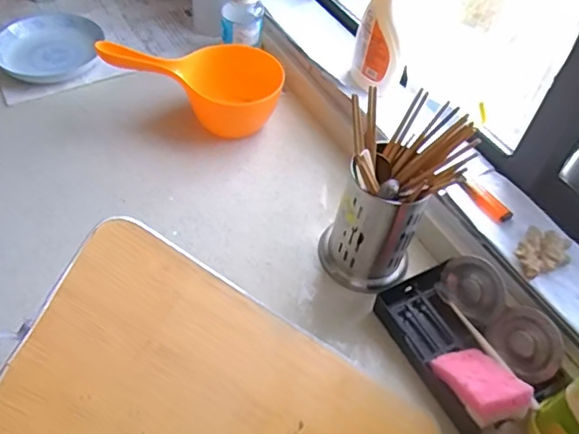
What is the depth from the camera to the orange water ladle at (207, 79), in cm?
87.3
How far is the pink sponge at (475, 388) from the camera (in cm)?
57.7
